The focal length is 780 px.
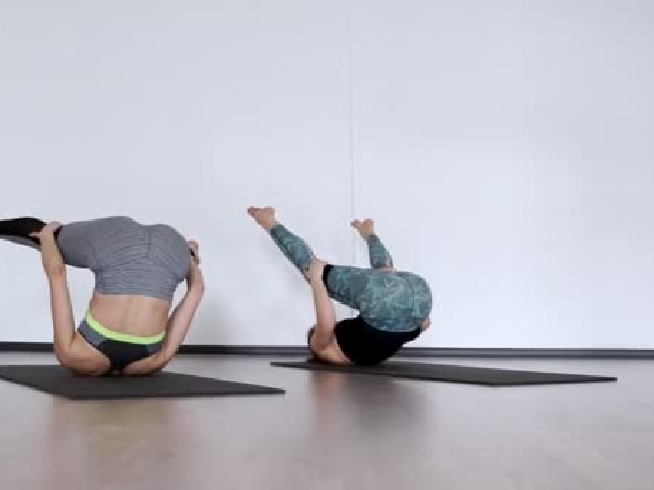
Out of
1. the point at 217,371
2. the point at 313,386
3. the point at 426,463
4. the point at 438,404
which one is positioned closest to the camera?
the point at 426,463

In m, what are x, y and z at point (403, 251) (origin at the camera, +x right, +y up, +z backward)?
(0.53, -0.04, -5.35)

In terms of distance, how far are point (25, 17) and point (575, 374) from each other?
450 cm

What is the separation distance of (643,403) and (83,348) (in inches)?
76.1

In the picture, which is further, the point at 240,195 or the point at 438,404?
the point at 240,195

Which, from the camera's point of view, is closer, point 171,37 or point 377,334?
point 377,334

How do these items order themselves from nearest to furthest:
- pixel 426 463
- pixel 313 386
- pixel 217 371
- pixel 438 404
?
1. pixel 426 463
2. pixel 438 404
3. pixel 313 386
4. pixel 217 371

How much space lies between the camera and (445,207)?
5.39 metres

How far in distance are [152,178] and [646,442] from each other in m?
4.27

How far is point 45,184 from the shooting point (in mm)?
5427

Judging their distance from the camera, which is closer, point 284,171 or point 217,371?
point 217,371

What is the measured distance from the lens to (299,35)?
559cm

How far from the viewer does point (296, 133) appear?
18.0ft

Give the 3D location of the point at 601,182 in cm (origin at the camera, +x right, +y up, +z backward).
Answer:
(189, 43, -541)

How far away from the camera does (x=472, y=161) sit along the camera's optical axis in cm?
542

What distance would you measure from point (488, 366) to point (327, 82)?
7.91ft

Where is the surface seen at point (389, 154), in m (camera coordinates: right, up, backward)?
(0.44, 0.64, -5.45)

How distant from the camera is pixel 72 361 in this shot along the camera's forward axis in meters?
2.84

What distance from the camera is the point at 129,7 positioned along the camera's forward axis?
18.4 ft

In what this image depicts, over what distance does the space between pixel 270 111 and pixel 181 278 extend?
2744mm

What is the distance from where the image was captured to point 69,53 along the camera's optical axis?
5568 millimetres

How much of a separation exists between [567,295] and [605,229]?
1.73ft

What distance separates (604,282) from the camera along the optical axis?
5324 millimetres
